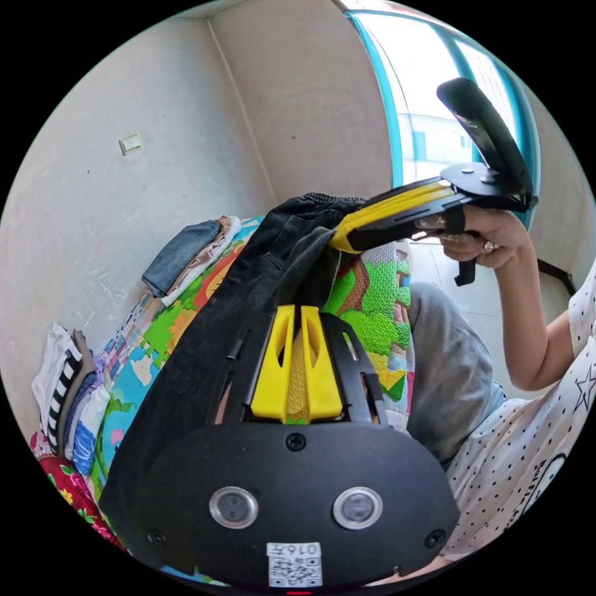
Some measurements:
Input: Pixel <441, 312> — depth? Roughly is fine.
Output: From where the picture was taken, pixel <441, 312> is about 31 cm away.
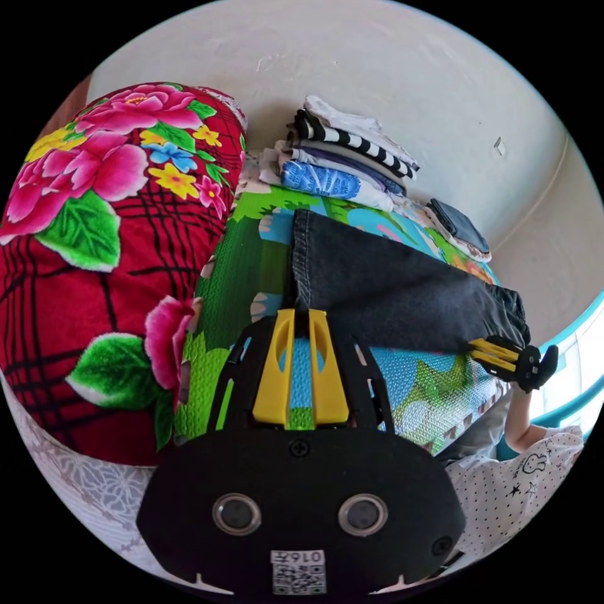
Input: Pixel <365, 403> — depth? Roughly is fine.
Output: From where the picture was taken, pixel <365, 403> is about 6 cm away.
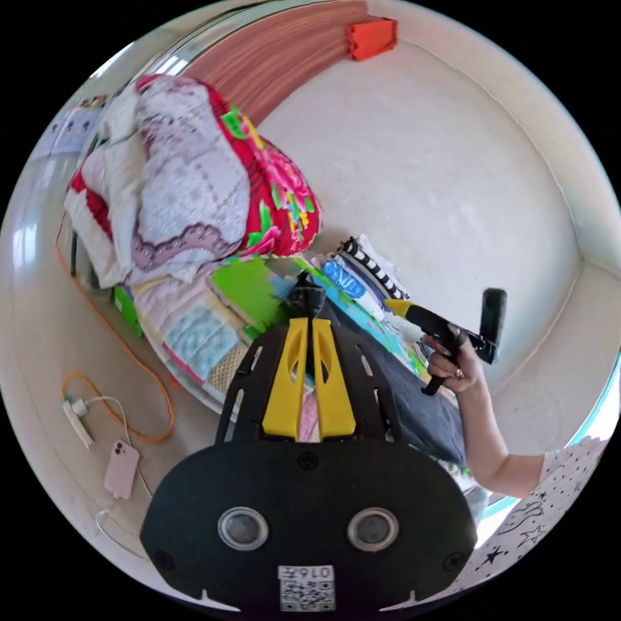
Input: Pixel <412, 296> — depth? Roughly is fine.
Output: From where the picture was taken, pixel <412, 296> is about 138 cm away.
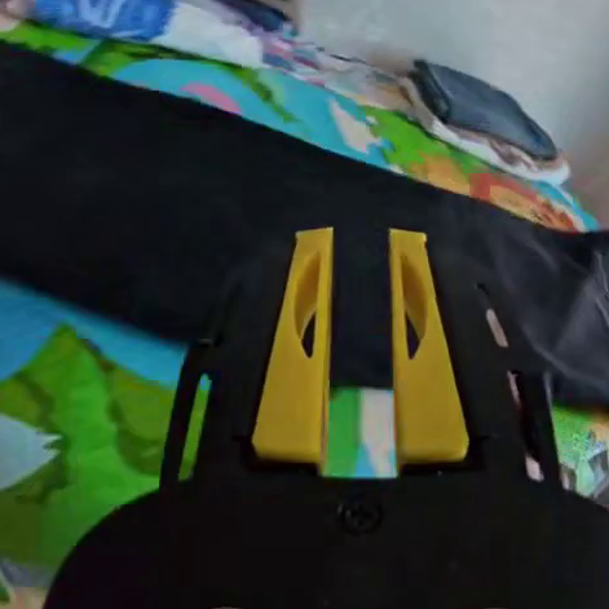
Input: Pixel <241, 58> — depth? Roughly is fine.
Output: From where the picture was taken, pixel <241, 58> is about 61 cm away.
